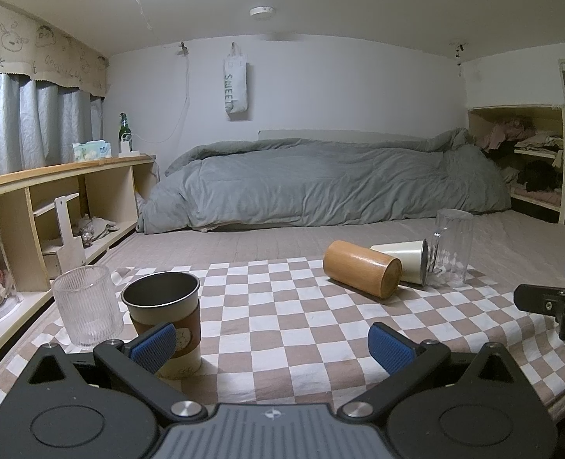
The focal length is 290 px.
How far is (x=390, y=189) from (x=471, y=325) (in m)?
1.013

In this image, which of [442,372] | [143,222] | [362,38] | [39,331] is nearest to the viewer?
[442,372]

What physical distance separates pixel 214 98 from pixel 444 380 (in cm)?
158.0

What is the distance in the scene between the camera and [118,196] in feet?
3.722

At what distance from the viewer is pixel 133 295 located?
11.05 inches

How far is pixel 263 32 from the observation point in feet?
4.349

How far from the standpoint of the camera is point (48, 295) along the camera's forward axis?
0.506 metres

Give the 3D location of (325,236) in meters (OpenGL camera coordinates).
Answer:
(0.153, -0.024, -1.041)

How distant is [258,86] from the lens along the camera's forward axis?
4.682ft

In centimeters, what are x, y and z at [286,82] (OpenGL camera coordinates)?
(2.6, 79.8, -144.1)

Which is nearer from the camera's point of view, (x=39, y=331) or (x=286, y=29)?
(x=39, y=331)

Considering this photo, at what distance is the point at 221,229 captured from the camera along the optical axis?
1.168 m

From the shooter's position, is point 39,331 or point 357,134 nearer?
point 39,331

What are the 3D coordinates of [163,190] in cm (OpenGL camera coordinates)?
(-48.5, 16.6, -112.2)

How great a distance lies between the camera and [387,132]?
5.148 ft

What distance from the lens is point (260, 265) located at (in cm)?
59.0

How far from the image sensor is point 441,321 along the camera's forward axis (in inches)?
14.39

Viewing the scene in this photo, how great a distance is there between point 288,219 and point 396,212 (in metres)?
0.485

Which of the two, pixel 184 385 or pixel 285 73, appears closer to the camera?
pixel 184 385

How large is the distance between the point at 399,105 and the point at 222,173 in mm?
1125

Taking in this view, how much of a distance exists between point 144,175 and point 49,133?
0.627m

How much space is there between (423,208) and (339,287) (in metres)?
0.960

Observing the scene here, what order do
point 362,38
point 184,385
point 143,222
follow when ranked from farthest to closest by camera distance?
1. point 362,38
2. point 143,222
3. point 184,385
